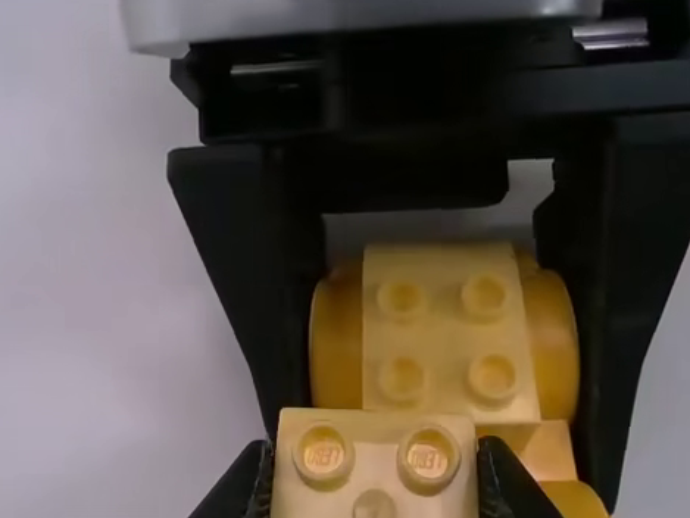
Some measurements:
The scene depth at the point at x=66, y=47 is 23.3 cm.
The depth of the point at x=345, y=100 is 10.1 cm.
Along the camera's viewing axis, the point at x=112, y=393 is 15.0 cm out.
The point at x=578, y=318 is at a depth of 11.1 cm.
Of the two, the point at x=38, y=504 and the point at x=405, y=433, the farther is the point at x=38, y=504.
The point at x=209, y=483 is at a depth of 13.6 cm.
The distance separating the point at x=66, y=47 and the point at x=112, y=393 is roughly 15.5 cm.
